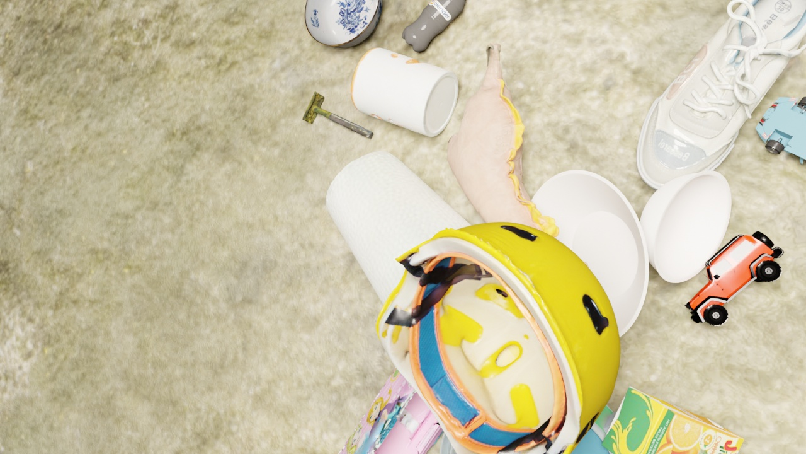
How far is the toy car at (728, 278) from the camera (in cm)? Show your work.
Opposite edges: (691, 318), (779, 247)
True span ≈ 10.7 cm
Span in pixels = √((779 - 691)² + (318 - 247)²) = 113 px
Focal length ≈ 580 px
Distance = focal length × true span / span in pixels = 580 × 10.7 / 113 = 54.9 cm
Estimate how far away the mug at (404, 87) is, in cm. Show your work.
Opposite edges: (354, 72), (454, 108)
True span ≈ 13.0 cm
Span in pixels = √((454 - 354)² + (108 - 72)²) = 106 px
Distance = focal length × true span / span in pixels = 580 × 13.0 / 106 = 71.1 cm
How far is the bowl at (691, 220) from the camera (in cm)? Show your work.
Opposite edges: (686, 175), (685, 280)
True span ≈ 10.2 cm
Span in pixels = √((686 - 685)² + (280 - 175)²) = 105 px
Distance = focal length × true span / span in pixels = 580 × 10.2 / 105 = 56.3 cm
